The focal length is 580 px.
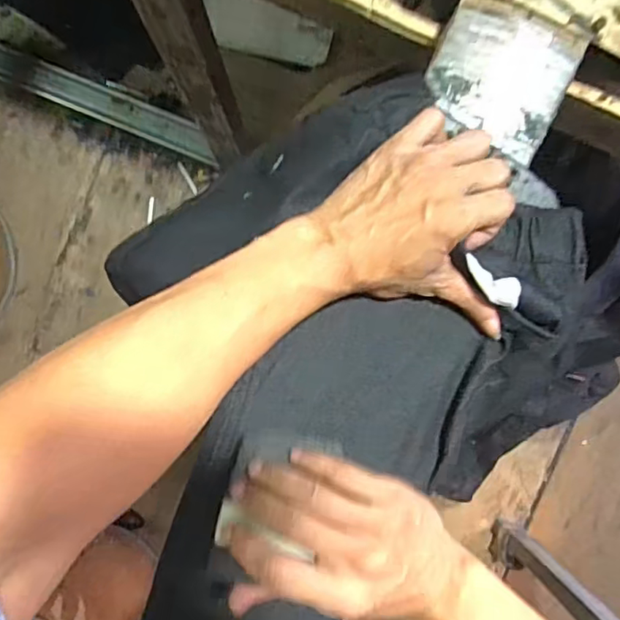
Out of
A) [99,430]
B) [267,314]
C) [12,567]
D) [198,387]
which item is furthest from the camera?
[267,314]

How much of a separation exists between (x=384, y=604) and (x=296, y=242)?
0.224 meters

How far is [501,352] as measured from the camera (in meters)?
0.413

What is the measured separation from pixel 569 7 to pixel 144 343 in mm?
381

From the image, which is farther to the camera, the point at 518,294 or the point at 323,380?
the point at 323,380

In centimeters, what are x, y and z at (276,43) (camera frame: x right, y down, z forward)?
(-7.0, -57.1, 133.2)

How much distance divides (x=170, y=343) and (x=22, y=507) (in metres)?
0.096

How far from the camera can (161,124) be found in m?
1.381

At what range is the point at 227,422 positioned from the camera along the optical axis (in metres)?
0.432

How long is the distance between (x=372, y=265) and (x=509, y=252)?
0.339 feet

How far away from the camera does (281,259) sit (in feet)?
1.169

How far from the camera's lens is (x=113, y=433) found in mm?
249

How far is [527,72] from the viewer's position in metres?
0.439

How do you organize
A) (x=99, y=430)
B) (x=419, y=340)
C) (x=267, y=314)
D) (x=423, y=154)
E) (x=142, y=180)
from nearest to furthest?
(x=99, y=430)
(x=267, y=314)
(x=423, y=154)
(x=419, y=340)
(x=142, y=180)

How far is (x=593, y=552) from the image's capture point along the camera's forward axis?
1.420m

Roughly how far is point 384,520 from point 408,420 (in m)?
0.111

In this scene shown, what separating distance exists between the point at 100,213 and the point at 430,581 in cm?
123.6

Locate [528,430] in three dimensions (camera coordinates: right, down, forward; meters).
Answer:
(0.521, 0.295, 1.352)

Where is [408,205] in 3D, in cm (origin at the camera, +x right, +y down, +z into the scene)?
(6.3, -6.3, 37.2)

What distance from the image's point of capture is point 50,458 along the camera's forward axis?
225 millimetres

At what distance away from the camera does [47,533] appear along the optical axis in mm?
228

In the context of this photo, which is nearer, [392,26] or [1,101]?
[392,26]
